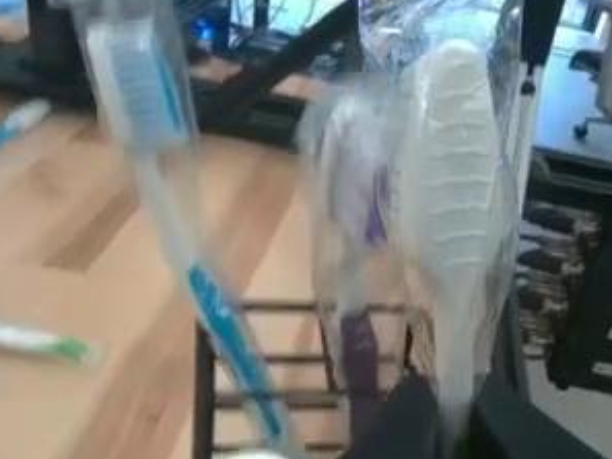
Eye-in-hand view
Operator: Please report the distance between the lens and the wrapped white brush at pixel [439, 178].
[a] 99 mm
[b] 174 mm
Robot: [a] 99 mm
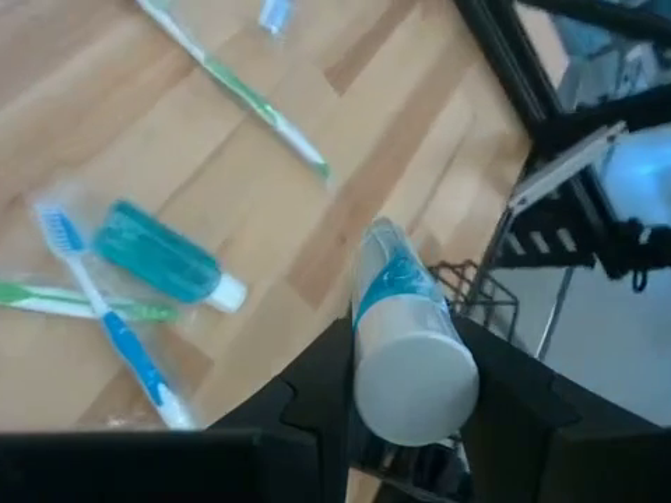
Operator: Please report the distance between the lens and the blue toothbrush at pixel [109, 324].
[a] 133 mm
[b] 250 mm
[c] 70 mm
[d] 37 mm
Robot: [b] 250 mm
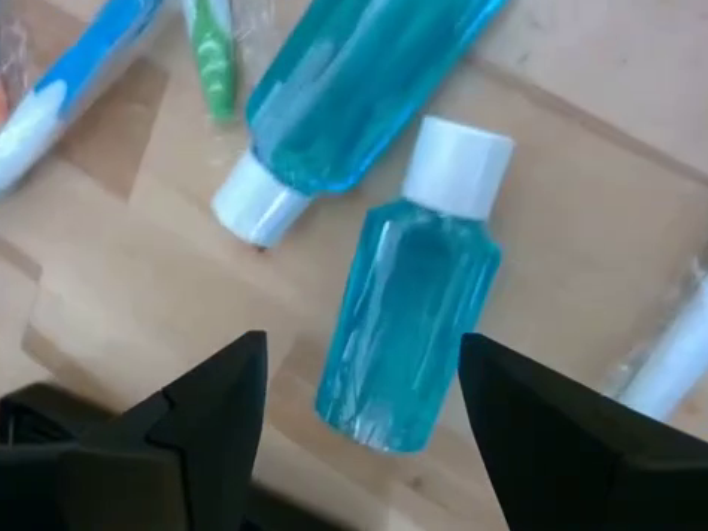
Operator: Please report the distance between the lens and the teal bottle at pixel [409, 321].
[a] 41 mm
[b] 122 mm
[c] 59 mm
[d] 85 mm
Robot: [b] 122 mm
